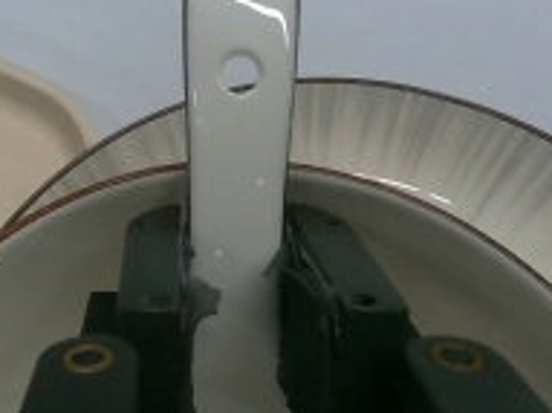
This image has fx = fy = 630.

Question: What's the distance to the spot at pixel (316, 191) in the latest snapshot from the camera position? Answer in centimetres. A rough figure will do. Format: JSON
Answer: {"value_cm": 9}

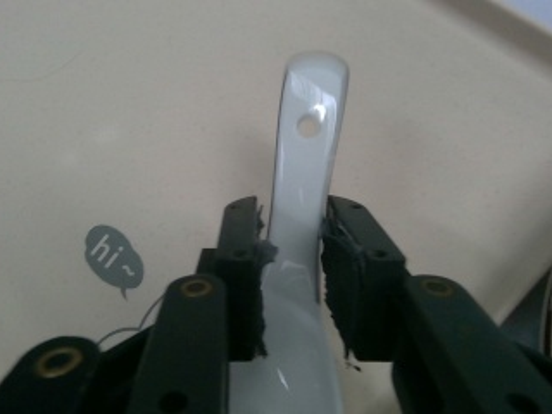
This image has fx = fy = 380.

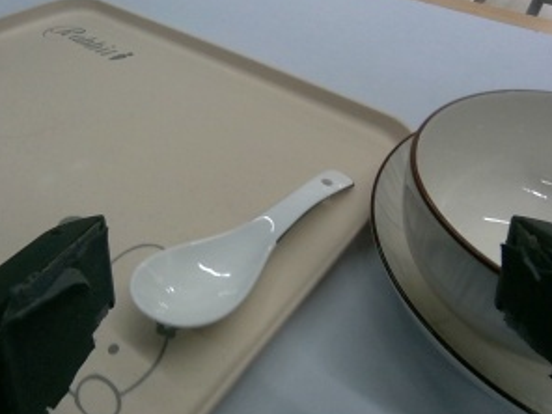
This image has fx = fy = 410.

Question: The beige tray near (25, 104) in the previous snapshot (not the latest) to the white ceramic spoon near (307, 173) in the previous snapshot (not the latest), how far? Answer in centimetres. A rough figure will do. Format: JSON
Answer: {"value_cm": 16}

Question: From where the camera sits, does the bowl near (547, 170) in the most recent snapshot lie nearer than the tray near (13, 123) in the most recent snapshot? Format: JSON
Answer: {"value": true}

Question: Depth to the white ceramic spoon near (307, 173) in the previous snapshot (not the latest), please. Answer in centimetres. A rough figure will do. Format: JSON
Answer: {"value_cm": 9}

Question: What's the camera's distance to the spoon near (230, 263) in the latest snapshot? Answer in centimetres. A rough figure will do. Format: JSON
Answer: {"value_cm": 19}

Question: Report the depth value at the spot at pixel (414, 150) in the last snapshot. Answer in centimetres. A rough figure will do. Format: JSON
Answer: {"value_cm": 15}

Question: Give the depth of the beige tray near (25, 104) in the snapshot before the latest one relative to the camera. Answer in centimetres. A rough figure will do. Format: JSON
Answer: {"value_cm": 18}

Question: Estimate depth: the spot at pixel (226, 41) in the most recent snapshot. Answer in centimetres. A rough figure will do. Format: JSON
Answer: {"value_cm": 36}

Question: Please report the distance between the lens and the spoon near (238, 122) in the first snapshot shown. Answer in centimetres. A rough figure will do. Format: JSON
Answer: {"value_cm": 9}

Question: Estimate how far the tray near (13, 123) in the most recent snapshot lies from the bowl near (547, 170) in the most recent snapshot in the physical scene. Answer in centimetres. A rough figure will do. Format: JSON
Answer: {"value_cm": 31}

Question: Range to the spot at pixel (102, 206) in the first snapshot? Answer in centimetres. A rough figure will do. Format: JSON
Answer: {"value_cm": 8}

